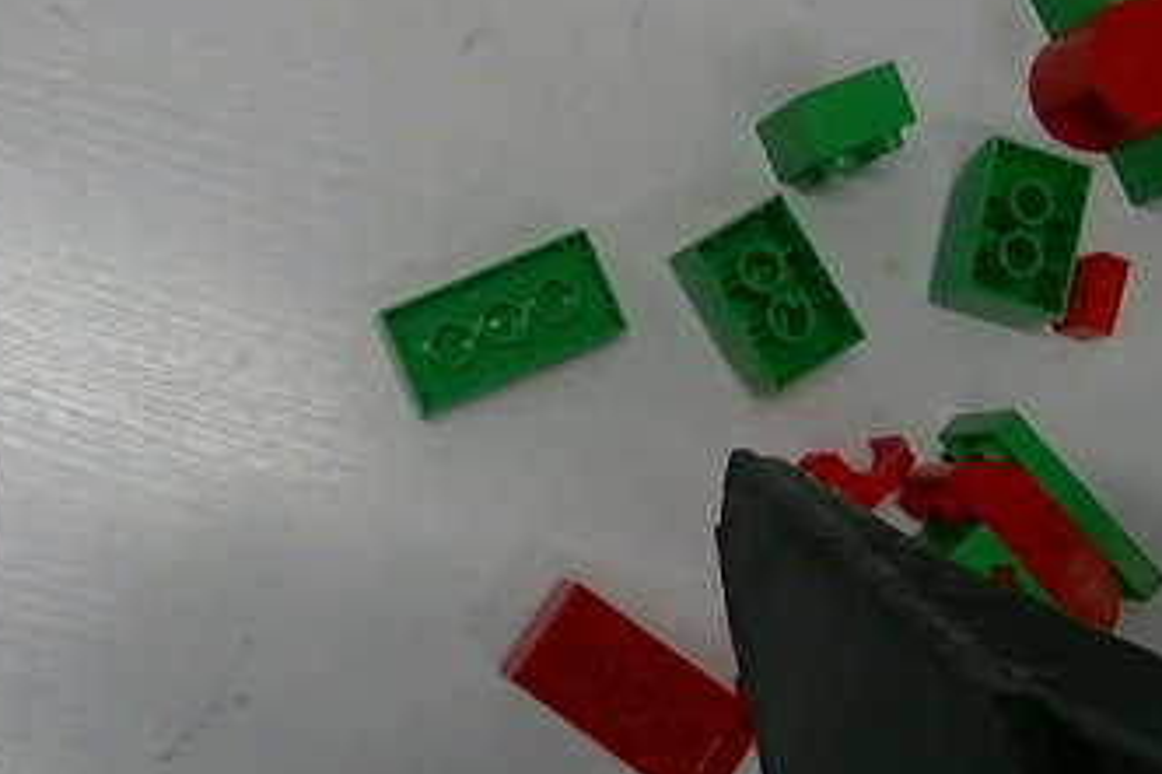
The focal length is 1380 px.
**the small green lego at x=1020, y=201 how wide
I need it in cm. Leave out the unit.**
3.8

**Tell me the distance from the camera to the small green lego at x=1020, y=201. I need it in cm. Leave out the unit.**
40.2

